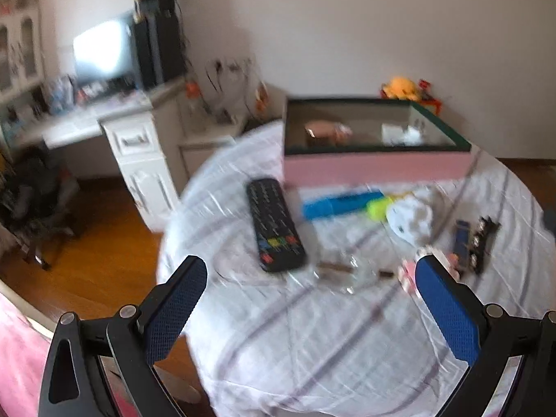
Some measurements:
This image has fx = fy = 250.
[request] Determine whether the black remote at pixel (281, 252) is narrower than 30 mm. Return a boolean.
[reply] false
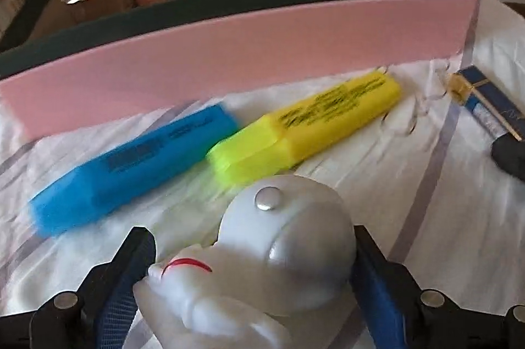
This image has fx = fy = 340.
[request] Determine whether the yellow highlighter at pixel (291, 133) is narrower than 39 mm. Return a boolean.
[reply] true
